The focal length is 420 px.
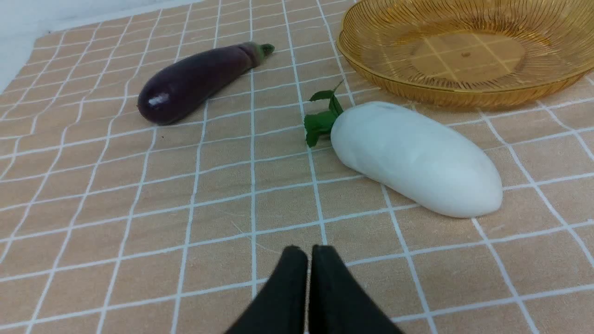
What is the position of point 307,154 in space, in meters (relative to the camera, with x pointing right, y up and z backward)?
(0.008, 0.015, -0.348)

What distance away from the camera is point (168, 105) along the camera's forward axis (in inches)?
15.40

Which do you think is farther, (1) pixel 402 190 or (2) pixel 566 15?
(2) pixel 566 15

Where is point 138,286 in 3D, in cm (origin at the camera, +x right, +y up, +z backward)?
(-10.4, -7.4, -27.4)

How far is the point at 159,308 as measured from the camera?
0.26 metres

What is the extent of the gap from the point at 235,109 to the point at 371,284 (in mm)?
234

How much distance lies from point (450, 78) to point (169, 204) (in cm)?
27.8

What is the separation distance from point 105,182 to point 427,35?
359mm

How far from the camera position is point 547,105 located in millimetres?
348

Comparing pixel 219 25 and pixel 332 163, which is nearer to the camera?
pixel 332 163

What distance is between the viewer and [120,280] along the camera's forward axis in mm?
280

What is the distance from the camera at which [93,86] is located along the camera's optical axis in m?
0.50

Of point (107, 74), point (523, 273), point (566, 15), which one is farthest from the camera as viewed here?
point (107, 74)

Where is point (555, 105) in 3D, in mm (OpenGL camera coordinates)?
(212, 55, -347)

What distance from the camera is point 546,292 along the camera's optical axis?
23.2cm

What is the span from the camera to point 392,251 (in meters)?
0.27

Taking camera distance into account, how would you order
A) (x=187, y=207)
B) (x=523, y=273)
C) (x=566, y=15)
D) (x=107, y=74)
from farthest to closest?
(x=107, y=74), (x=566, y=15), (x=187, y=207), (x=523, y=273)

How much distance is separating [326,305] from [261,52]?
431 millimetres

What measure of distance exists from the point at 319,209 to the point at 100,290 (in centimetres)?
15.4

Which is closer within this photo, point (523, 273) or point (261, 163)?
point (523, 273)

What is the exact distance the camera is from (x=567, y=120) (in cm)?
33.2

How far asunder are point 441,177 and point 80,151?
0.33 metres

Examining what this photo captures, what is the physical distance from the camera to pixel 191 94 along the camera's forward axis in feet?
1.33
